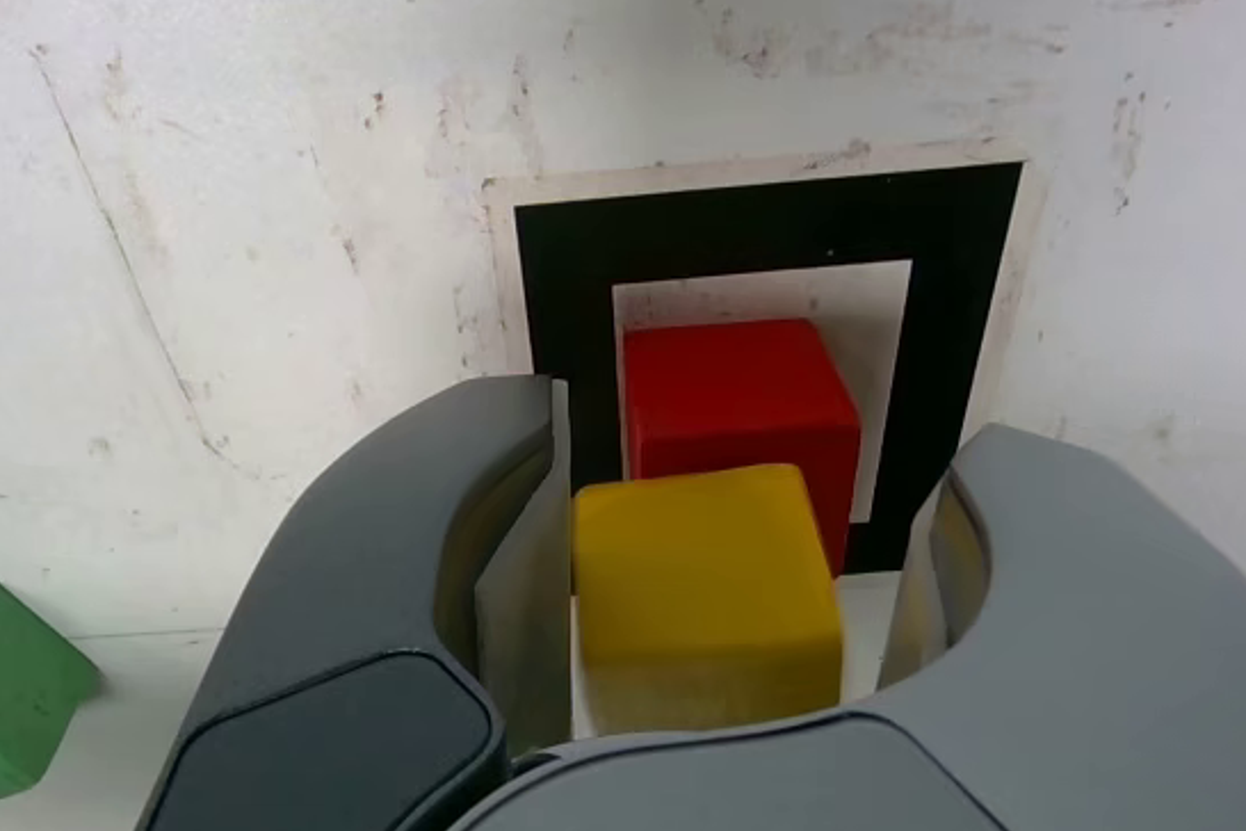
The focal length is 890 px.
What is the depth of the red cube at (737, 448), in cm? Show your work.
True size ≈ 4.1 cm
Opposite edges: (631, 452), (859, 444)
Size in the image = √((859 − 631)² + (452 − 444)²) = 228 px
Distance from the camera = focal length × true size ÷ size in the image = 890 × 4.1 ÷ 228 = 16.0 cm
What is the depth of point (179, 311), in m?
0.187
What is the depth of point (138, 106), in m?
0.161
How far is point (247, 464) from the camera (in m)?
0.212
